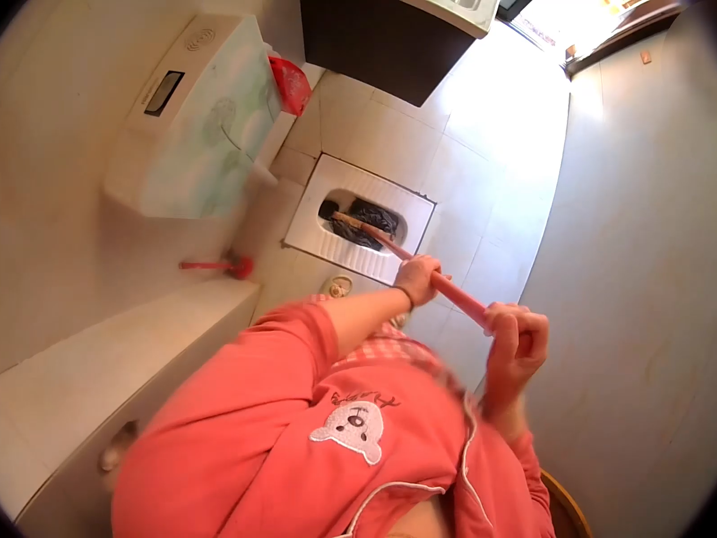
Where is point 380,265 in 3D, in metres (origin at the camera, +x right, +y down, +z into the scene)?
(0.107, -0.016, 1.321)

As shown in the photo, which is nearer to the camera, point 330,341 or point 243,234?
point 330,341

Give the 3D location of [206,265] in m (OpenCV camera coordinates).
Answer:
(-0.548, -0.014, 0.892)

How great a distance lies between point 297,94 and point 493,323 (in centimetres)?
71.3

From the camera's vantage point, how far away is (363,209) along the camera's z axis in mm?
1342

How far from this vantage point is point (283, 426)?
14.5cm

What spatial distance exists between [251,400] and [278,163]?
1.243 m

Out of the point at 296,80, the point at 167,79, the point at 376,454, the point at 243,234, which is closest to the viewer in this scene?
the point at 376,454

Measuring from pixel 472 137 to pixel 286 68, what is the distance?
115.0cm

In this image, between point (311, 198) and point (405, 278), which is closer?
point (405, 278)

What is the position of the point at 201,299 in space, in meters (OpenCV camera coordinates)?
(-0.451, 0.086, 0.704)

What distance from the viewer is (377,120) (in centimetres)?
125.3

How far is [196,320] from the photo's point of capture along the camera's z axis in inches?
24.06

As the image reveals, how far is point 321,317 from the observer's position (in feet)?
1.040

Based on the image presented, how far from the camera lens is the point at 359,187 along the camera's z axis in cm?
127.1

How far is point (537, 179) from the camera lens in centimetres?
137.1

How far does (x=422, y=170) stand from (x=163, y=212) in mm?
1206

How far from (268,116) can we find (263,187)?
59.3 centimetres

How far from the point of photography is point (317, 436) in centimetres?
14.5

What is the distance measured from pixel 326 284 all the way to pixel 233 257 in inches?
17.65

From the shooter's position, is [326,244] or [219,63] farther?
[326,244]

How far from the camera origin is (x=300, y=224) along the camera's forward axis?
1.257 metres

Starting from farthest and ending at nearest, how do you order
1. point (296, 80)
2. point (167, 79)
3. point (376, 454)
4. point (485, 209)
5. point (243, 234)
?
1. point (485, 209)
2. point (243, 234)
3. point (296, 80)
4. point (167, 79)
5. point (376, 454)
